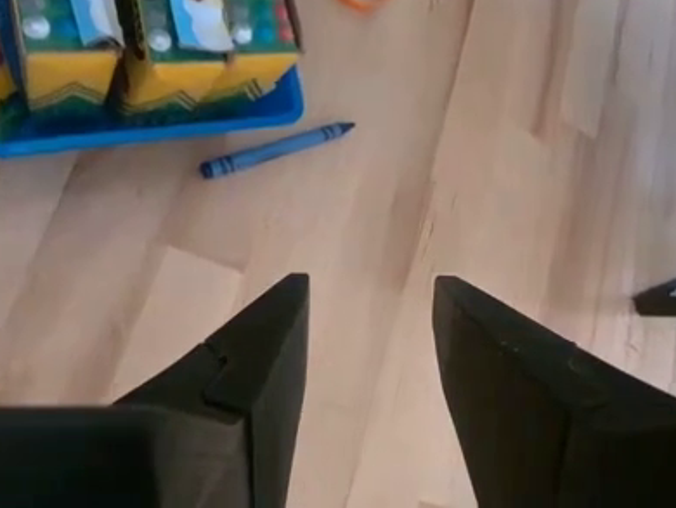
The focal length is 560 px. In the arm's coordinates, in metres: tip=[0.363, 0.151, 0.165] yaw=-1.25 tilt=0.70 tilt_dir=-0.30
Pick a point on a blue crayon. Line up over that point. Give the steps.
Blue crayon: pixel (278, 149)
Spot straight below the gripper: (185, 301)
Error right in the image ≈ 0.045 m
Error up in the image ≈ 0.081 m
Image right, in the arm's axes = (cos(yaw), sin(yaw)) = (cos(-1.25), sin(-1.25)) = (0.315, -0.949)
Image up, in the arm's axes = (-sin(yaw), cos(yaw)) = (0.949, 0.315)
Move = error right * image right + error up * image up = 0.045 * (0.315, -0.949) + 0.081 * (0.949, 0.315) = (0.091, -0.017) m
New position = tip + move = (0.363, 0.151) + (0.091, -0.017) = (0.454, 0.134) m
Distance to move = sqrt(0.091^2 + (-0.017)^2) = 0.093 m
Lined up to begin with (within 0.02 m)? 0.093 >= 0.02, so no
